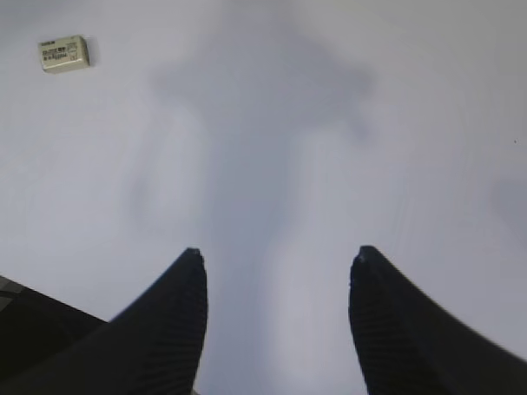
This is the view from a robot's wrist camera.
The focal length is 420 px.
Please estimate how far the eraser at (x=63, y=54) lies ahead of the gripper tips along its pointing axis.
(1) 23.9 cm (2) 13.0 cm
(1) 23.9 cm
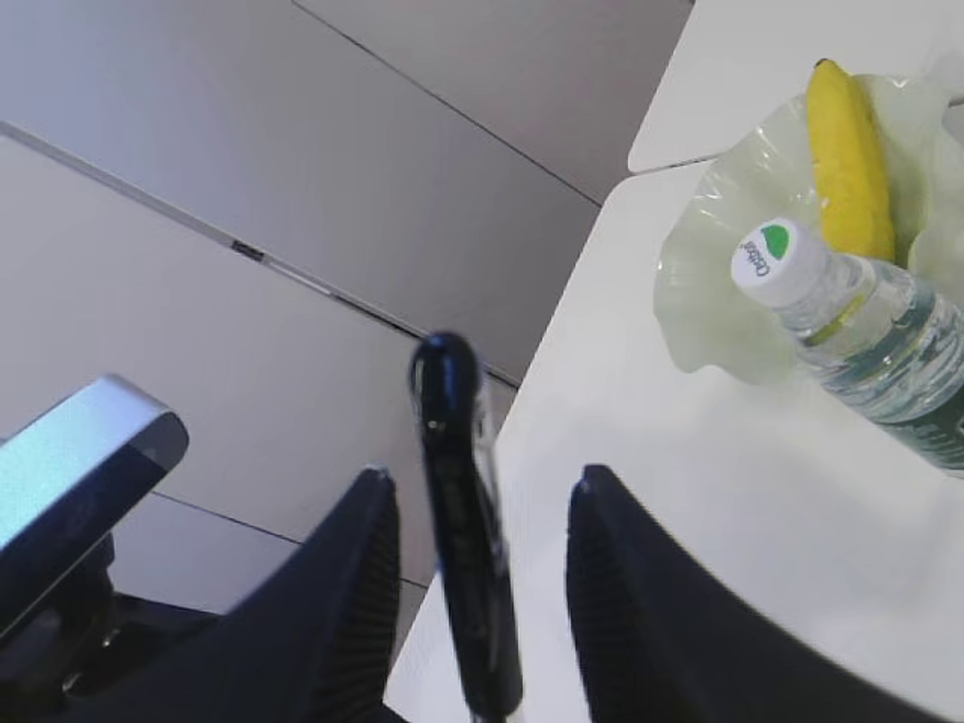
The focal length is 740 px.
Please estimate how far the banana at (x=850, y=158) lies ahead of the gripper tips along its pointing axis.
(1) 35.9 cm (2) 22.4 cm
(1) 35.9 cm
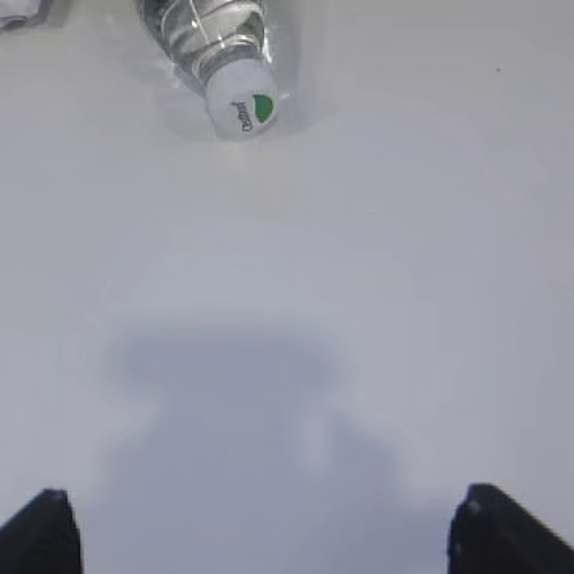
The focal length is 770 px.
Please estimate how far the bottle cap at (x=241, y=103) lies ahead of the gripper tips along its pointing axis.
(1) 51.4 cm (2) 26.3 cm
(2) 26.3 cm
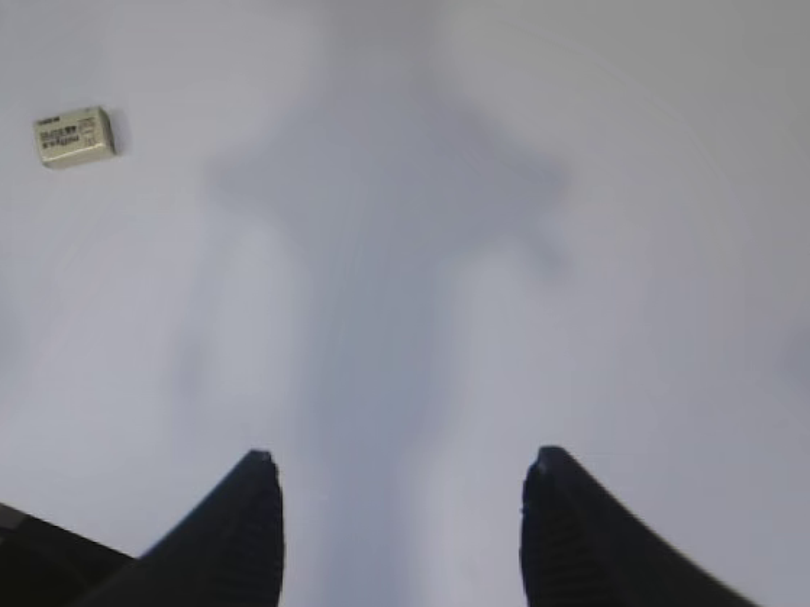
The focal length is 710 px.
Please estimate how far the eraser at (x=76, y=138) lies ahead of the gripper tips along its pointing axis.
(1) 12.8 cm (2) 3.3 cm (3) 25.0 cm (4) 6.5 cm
(3) 25.0 cm
